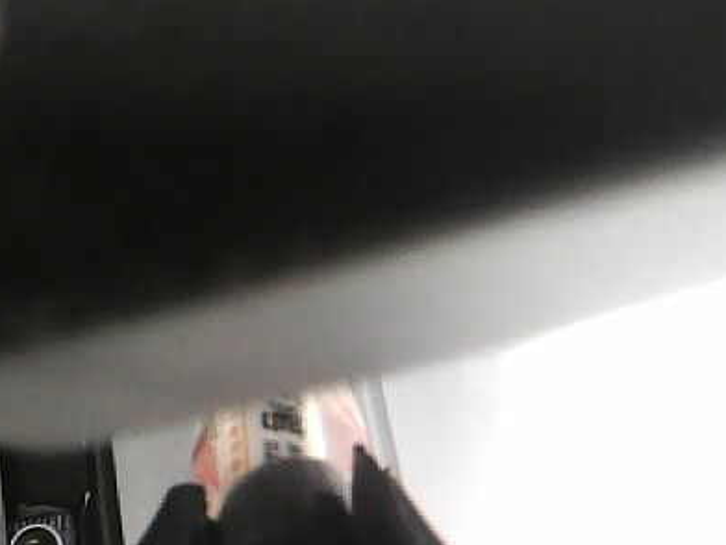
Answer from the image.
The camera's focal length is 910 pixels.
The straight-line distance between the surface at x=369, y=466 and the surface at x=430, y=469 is 290 millimetres.
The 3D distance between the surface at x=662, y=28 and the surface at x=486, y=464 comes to 260 millimetres.
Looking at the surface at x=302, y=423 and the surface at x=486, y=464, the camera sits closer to the surface at x=302, y=423.
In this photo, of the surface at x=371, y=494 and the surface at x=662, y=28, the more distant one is the surface at x=662, y=28.
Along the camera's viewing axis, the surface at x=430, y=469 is 398 millimetres out.
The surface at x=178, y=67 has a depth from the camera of 130 millimetres.
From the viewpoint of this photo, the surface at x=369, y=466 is 116 millimetres away.
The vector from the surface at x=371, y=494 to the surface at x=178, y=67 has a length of 66 millimetres.
